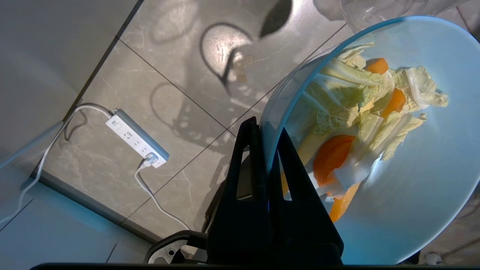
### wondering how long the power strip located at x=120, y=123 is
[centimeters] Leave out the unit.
20.7

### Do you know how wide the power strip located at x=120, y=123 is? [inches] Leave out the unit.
2.6

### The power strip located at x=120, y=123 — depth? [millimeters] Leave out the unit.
719

